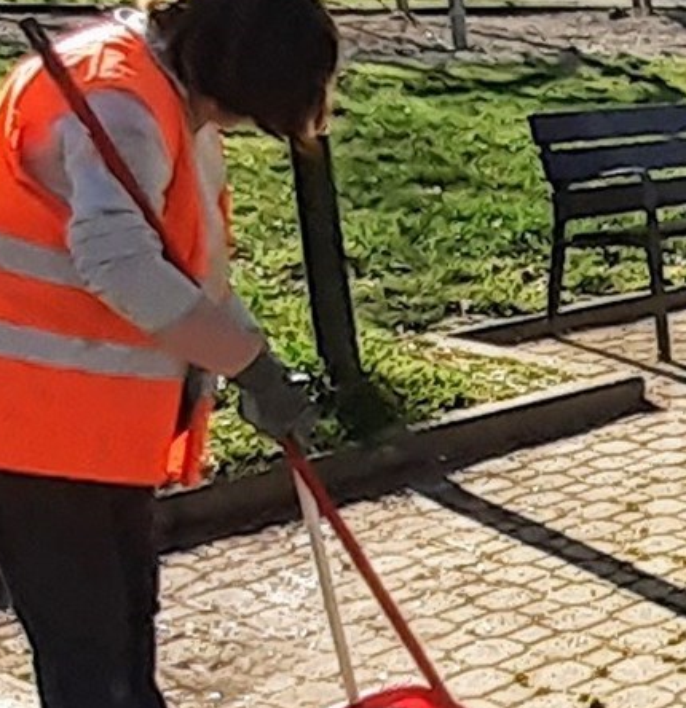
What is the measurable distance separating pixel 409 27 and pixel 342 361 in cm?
1270

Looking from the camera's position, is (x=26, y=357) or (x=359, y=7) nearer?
(x=26, y=357)

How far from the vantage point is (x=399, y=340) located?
332 inches

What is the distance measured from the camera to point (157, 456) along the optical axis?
365cm

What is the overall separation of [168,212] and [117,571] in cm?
69

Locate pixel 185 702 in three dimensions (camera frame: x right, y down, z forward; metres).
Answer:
(-0.39, 0.86, 5.04)

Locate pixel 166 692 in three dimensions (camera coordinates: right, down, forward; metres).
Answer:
(-0.44, 0.85, 5.12)

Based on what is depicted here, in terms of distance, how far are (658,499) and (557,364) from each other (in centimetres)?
160

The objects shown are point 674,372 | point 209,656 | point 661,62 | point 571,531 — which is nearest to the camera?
point 209,656

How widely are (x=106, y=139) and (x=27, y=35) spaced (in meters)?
0.27

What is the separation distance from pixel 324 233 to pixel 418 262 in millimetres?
2630

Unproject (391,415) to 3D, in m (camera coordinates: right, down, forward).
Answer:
(0.17, 0.21, 7.10)

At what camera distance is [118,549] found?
3755 mm

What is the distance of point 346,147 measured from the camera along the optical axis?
12528mm

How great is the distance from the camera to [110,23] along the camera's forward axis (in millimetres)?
3580

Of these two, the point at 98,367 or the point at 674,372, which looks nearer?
the point at 98,367

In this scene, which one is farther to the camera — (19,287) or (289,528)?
(289,528)

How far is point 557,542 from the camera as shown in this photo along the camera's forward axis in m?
6.22

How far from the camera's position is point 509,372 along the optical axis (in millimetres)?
7865

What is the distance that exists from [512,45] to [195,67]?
16.1m

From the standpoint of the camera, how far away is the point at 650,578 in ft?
19.3

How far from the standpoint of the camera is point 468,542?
6.27 meters

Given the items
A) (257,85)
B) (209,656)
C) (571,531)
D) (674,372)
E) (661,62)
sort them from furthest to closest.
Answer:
(661,62), (674,372), (571,531), (209,656), (257,85)
